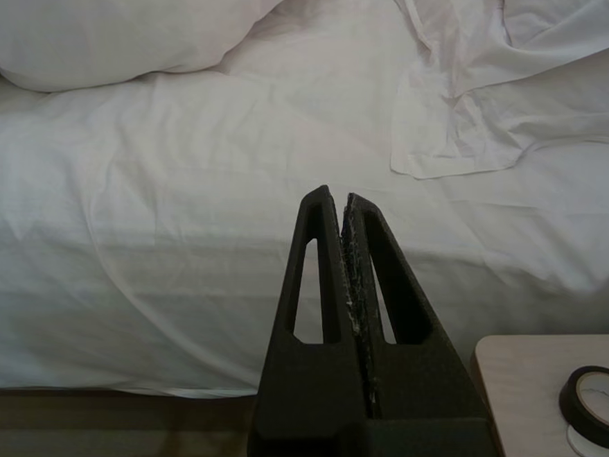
**Tell me: the small table at (529, 363) or the point at (525, 26), which is nearer the camera?
A) the small table at (529, 363) B) the point at (525, 26)**
A

**Which is closer to the camera if you compare the point at (352, 32) and the point at (31, 46)?
A) the point at (352, 32) B) the point at (31, 46)**
B

**Let me check the distance from the point at (499, 169) to the point at (31, 46).
A) 77.5 cm B) 50.3 cm**
B

